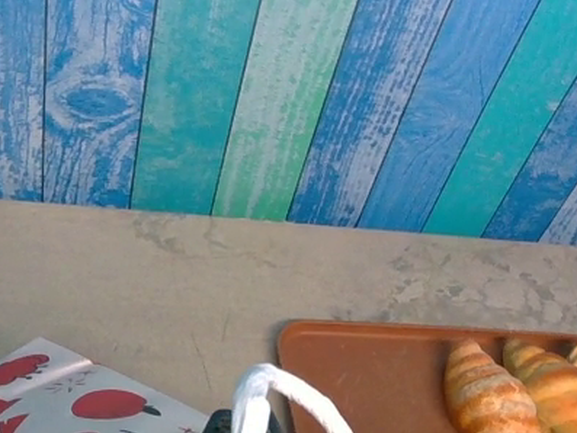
**Question:** Along the viewing direction, how far away is pixel 90,116? I need it in centimetres. Round it. Reply in plain English.
**Answer:** From the viewpoint of this photo, pixel 90,116 is 56 cm away.

**Question:** How far back from the lens is pixel 191,297? I need it in centimetres. Round it. Reply in plain English.
**Answer:** The distance from the camera to pixel 191,297 is 53 cm.

**Question:** Is pixel 433,116 located more distant from the camera compared to pixel 377,347? Write 1 for yes and 0 for no.
**Answer:** 1

**Question:** How far from pixel 348,346 is pixel 433,116? I need it in centimetres. Round it. Reply in plain English.
**Answer:** The distance of pixel 433,116 from pixel 348,346 is about 29 cm.

**Question:** What's the z-distance of pixel 310,35 from the camera? I need it in centimetres. Round it. Reply in plain English.
**Answer:** The distance from the camera to pixel 310,35 is 57 cm.

